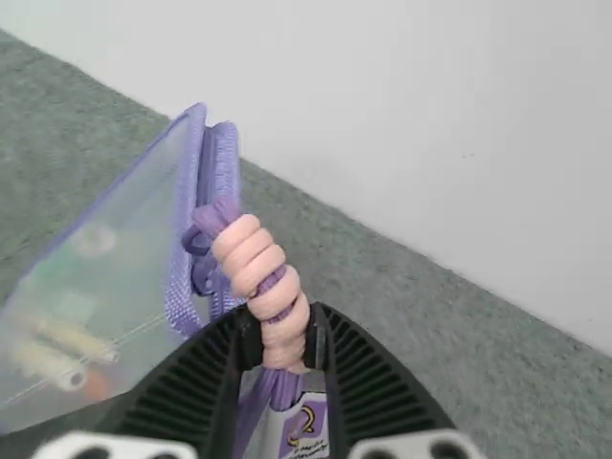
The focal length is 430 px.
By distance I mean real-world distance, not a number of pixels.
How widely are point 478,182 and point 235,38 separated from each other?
0.871 feet

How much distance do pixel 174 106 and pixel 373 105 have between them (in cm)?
21.0

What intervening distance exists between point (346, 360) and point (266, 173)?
1.271ft

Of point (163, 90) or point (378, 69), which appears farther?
point (163, 90)

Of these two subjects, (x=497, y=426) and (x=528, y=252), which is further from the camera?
(x=528, y=252)

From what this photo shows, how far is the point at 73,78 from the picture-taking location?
447 mm

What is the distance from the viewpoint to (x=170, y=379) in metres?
0.089

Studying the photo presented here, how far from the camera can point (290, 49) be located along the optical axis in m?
0.385

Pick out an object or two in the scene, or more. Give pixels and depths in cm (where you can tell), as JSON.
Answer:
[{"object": "pink coiled cord", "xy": [261, 277]}, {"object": "plain white wall", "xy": [430, 115], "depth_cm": 39.2}]

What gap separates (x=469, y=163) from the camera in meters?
0.412

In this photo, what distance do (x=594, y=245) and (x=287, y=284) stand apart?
1.421ft

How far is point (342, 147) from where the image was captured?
0.435 meters

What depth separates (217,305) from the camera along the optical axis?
0.442 ft

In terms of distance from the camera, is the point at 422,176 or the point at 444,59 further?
the point at 422,176

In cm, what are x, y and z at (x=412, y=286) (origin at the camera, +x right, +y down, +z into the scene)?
(10.2, 5.9, 45.1)

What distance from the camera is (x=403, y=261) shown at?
1.535 feet

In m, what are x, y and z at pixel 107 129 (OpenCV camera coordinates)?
(-0.202, -0.098, 0.422)

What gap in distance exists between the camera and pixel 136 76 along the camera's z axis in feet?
1.456
